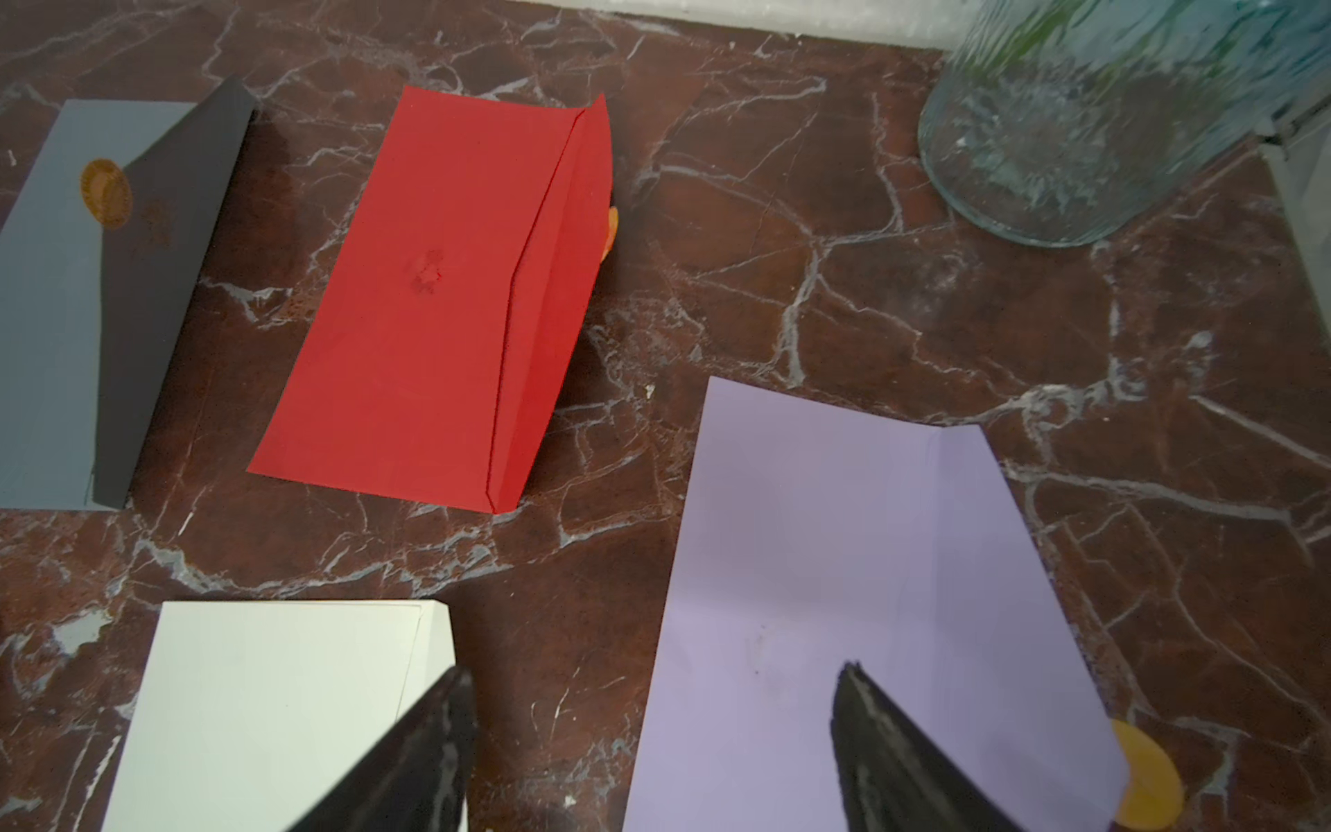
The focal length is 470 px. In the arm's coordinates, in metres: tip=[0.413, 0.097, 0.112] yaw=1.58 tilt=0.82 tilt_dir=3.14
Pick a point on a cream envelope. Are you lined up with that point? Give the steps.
Cream envelope: at (288, 705)
Spot straight below the gripper: (650, 644)
Error right in the picture ≈ -0.143 m
Error up in the picture ≈ -0.022 m
Picture right, in the arm's axes = (cos(yaw), sin(yaw)) = (cos(1.58), sin(1.58)) = (-0.009, 1.000)
Picture up, in the arm's axes = (-sin(yaw), cos(yaw)) = (-1.000, -0.009)
Move = error right * picture right + error up * picture up = -0.143 * (-0.009, 1.000) + (-0.022) * (-1.000, -0.009) = (0.023, -0.143) m
New position = tip + move = (0.413, 0.097) + (0.023, -0.143) = (0.436, -0.046) m
Distance to move = sqrt(0.023^2 + (-0.143)^2) = 0.145 m
Lined up (within 0.02 m)? 0.145 >= 0.02, so no
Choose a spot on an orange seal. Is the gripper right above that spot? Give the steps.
Orange seal: at (1145, 778)
Spot straight below the gripper: (650, 644)
Error right in the picture ≈ 0.194 m
Error up in the picture ≈ -0.045 m
Picture right, in the arm's axes = (cos(yaw), sin(yaw)) = (cos(1.58), sin(1.58)) = (-0.009, 1.000)
Picture up, in the arm's axes = (-sin(yaw), cos(yaw)) = (-1.000, -0.009)
Move = error right * picture right + error up * picture up = 0.194 * (-0.009, 1.000) + (-0.045) * (-1.000, -0.009) = (0.043, 0.194) m
New position = tip + move = (0.413, 0.097) + (0.043, 0.194) = (0.456, 0.291) m
Distance to move = sqrt(0.043^2 + 0.194^2) = 0.199 m
Lined up (within 0.02 m)? 0.199 >= 0.02, so no
